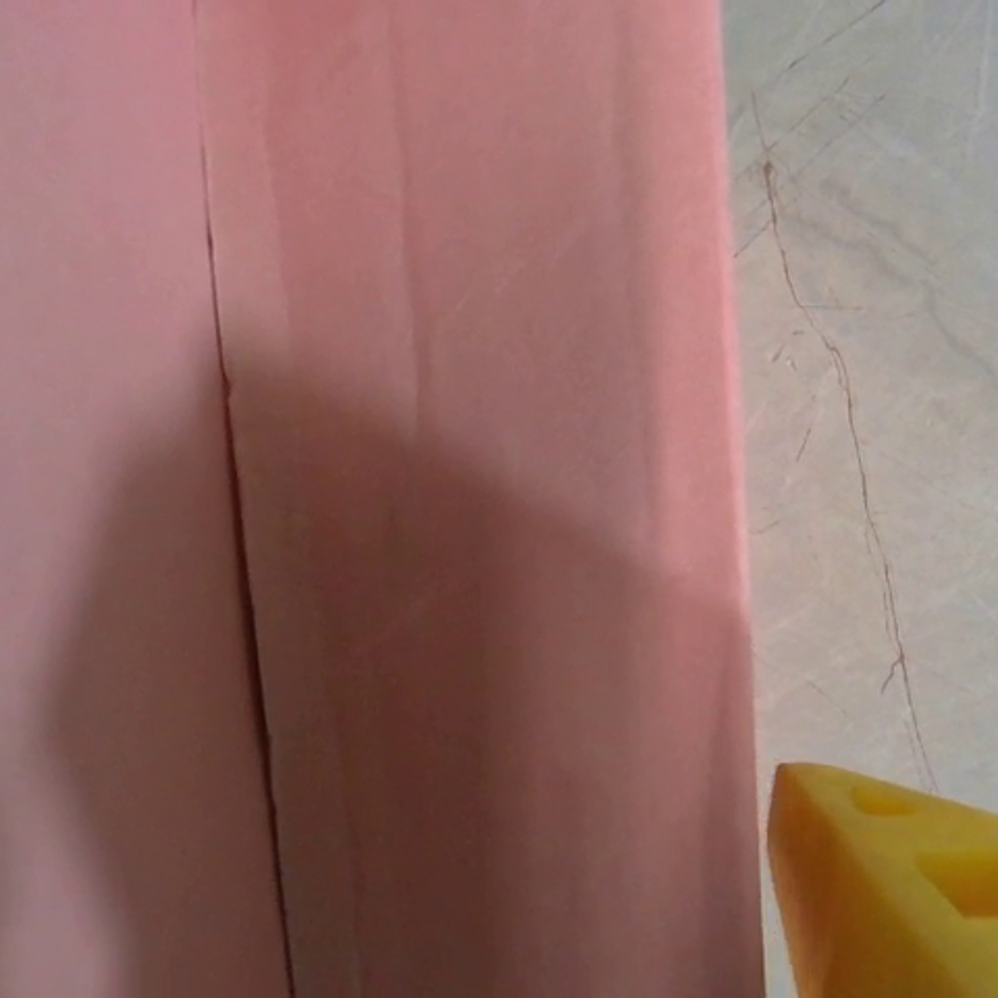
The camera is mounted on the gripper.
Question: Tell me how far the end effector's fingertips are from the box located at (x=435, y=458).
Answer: 5.0 centimetres

